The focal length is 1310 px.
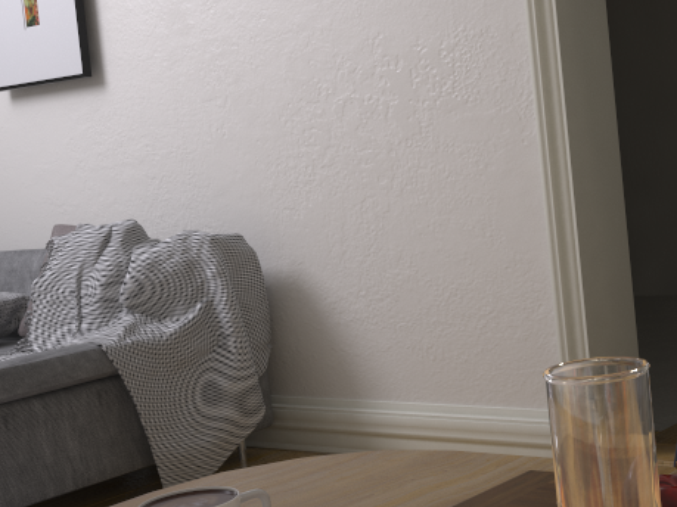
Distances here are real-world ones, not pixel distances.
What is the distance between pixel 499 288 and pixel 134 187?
1.65 metres

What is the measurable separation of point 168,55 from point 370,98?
95cm

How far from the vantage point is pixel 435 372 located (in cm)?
405

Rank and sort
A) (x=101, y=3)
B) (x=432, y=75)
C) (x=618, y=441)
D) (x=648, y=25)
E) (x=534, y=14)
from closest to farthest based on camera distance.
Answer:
(x=618, y=441) → (x=534, y=14) → (x=432, y=75) → (x=101, y=3) → (x=648, y=25)

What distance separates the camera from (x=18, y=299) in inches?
185

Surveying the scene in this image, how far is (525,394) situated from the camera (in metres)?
3.83

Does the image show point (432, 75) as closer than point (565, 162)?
No

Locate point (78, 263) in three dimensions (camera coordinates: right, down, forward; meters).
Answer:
(-0.81, 0.03, 4.36)

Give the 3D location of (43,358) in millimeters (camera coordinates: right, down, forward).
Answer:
(-800, 288, 3808)

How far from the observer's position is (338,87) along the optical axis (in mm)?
4182

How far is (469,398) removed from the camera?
13.0ft

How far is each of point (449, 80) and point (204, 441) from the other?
131 centimetres

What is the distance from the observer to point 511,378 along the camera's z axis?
3.86 meters

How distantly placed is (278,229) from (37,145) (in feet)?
4.32

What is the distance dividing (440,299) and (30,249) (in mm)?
1699

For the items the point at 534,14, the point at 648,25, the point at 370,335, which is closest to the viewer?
the point at 534,14

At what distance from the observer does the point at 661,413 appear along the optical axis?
172 inches

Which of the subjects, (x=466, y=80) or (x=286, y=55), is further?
(x=286, y=55)

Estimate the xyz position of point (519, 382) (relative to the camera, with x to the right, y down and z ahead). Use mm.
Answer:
(533, 381, 3838)

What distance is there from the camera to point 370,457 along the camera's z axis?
1.06 m

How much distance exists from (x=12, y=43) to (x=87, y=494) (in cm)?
187

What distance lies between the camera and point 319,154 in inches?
168

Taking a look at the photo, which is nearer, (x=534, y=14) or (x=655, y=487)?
(x=655, y=487)
